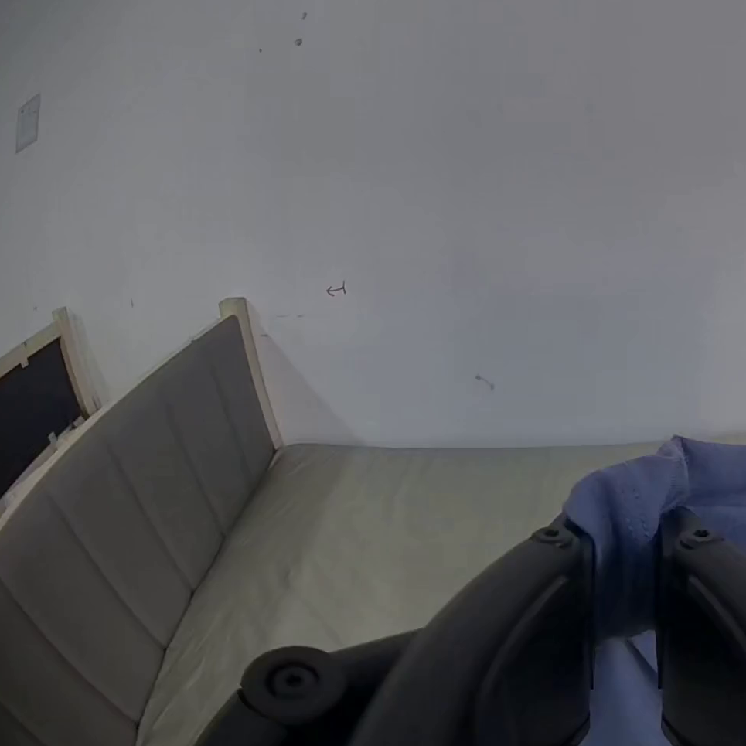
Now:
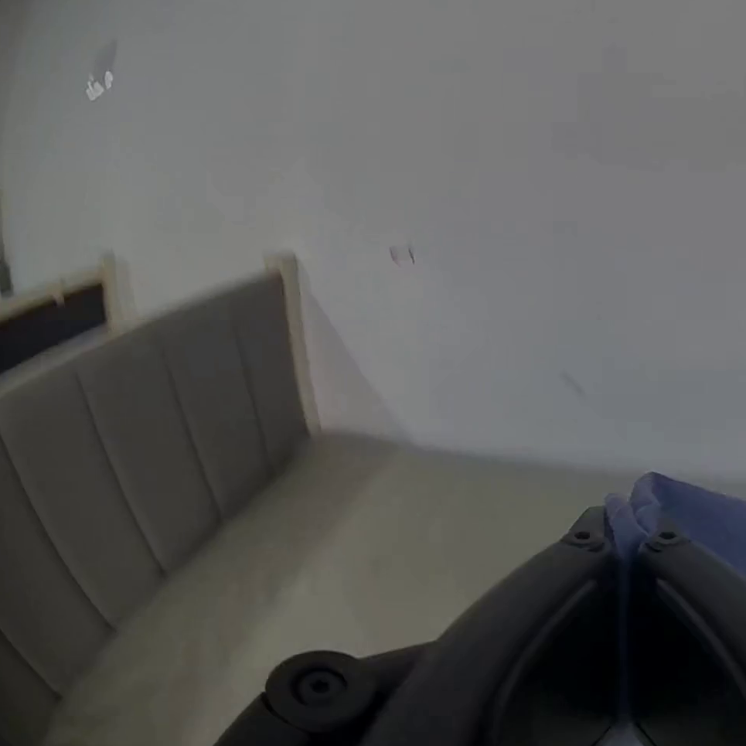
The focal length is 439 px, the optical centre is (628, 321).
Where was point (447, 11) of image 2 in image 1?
[355, 82]
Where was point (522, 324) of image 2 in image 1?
[441, 338]
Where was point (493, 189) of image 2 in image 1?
[407, 235]
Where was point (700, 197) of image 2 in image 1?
[570, 229]
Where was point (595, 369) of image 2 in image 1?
[501, 367]
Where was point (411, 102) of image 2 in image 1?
[332, 165]
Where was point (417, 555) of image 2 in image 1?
[387, 528]
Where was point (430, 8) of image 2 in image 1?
[340, 80]
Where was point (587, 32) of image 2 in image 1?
[473, 99]
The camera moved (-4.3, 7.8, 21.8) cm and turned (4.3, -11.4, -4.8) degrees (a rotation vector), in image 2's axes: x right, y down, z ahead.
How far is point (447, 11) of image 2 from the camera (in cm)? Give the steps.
Match in image 1: (355, 82)
Lens distortion: too large to triangulate
Depth by eye ≈ 60.1 cm
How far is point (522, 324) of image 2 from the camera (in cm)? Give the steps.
Match in image 1: (441, 338)
Lens distortion: too large to triangulate
Depth by eye ≈ 76.5 cm
